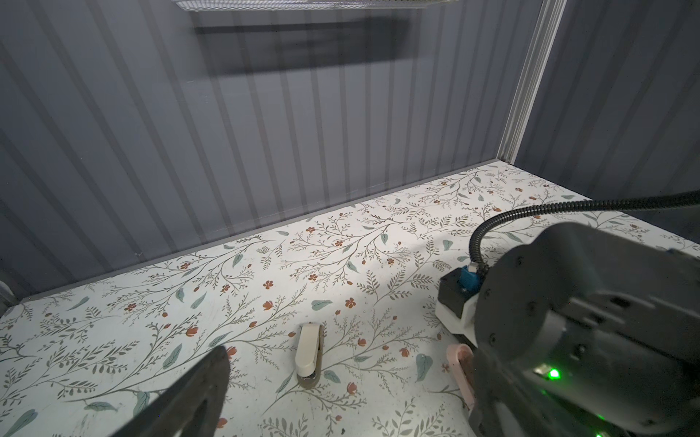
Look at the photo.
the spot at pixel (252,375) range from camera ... 30.2 centimeters.
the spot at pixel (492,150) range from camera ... 77.2 centimeters.
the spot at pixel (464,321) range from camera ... 21.0 centimeters.
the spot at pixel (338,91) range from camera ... 49.3 centimeters.
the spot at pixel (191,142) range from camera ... 43.3 centimeters.
